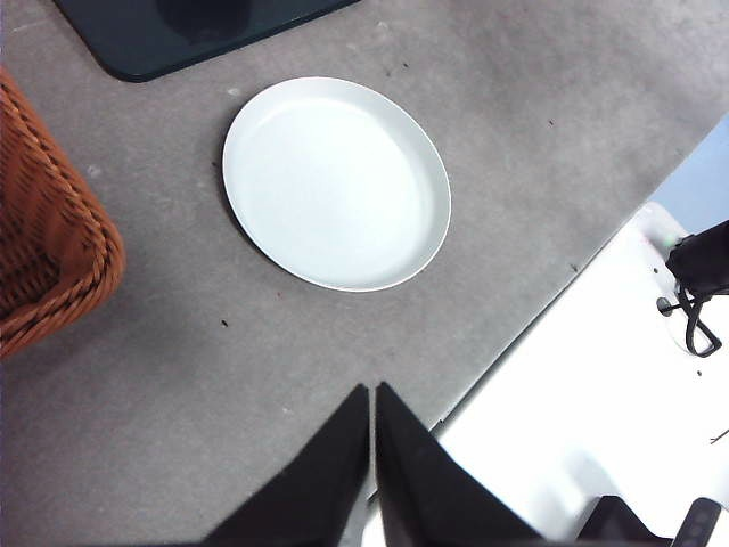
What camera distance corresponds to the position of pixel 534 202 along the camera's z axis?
19.76 inches

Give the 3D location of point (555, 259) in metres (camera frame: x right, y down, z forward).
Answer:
(0.171, -0.014, 0.486)

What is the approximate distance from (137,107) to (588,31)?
0.528 meters

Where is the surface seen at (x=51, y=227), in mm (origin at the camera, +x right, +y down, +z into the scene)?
(-188, -27, 304)

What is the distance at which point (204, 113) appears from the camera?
1.326 feet

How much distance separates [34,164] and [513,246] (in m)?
0.368

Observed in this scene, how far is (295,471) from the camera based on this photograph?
8.4 centimetres

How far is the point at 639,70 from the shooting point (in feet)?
2.105

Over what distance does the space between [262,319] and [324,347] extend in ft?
0.159

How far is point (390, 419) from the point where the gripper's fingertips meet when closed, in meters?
0.023

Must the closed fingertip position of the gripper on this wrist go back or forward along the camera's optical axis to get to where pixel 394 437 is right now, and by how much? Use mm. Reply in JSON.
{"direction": "back", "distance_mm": 29}

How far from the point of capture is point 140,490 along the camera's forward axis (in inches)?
12.06

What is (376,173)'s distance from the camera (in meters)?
0.441

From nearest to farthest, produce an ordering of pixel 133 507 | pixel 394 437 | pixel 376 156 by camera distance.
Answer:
1. pixel 394 437
2. pixel 133 507
3. pixel 376 156

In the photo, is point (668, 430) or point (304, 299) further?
point (668, 430)

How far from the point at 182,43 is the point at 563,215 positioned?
0.372 meters

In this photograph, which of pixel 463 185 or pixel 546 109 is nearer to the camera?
pixel 463 185

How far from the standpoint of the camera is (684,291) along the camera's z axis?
1.758 ft

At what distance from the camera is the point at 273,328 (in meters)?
0.368

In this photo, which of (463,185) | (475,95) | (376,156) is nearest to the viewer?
(376,156)

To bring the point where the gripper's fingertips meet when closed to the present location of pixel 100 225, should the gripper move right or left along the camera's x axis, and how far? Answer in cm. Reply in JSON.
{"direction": "left", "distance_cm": 15.1}

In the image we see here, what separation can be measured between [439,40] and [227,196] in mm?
296

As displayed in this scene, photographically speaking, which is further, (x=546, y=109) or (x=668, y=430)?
(x=546, y=109)

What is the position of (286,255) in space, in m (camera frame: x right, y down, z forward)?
(-0.065, -0.014, 0.385)

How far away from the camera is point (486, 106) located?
0.523 metres

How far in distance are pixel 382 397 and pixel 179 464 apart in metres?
0.251

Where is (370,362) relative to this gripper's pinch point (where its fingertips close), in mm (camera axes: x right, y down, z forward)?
(-3, 37, 263)
